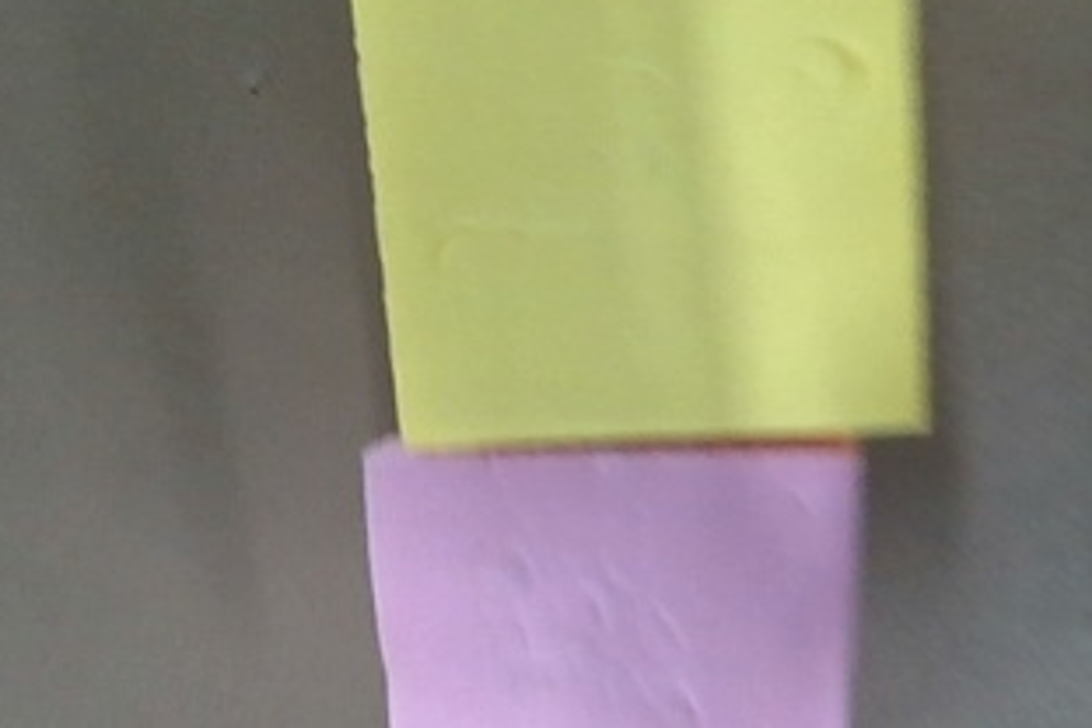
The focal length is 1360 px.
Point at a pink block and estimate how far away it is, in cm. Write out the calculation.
Pixel: (624, 691)
Edges: (388, 688), (850, 699)
Size in pixels = √((850 - 388)² + (699 - 688)²) = 462 px
Actual size ≈ 5.8 cm
Distance = focal length · actual size / size in pixels = 1360 · 5.8 / 462 = 17.1 cm
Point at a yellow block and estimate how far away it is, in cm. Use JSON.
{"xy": [635, 159], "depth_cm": 15.1}
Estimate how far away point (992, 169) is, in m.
0.20
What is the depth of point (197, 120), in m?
0.22
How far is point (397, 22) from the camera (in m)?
0.15
